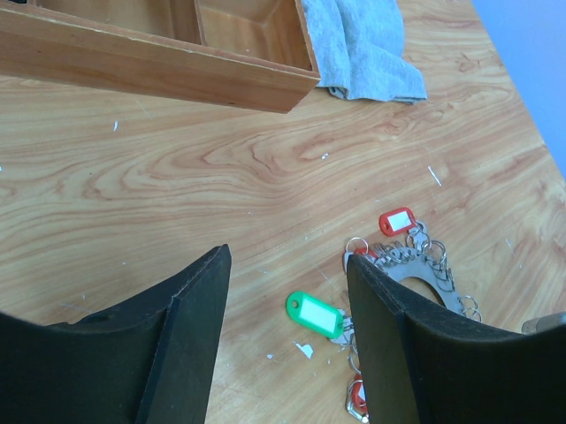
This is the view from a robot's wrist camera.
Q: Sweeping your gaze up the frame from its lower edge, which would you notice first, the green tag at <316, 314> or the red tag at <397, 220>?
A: the green tag
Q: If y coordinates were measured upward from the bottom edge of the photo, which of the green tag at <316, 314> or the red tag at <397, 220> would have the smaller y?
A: the green tag
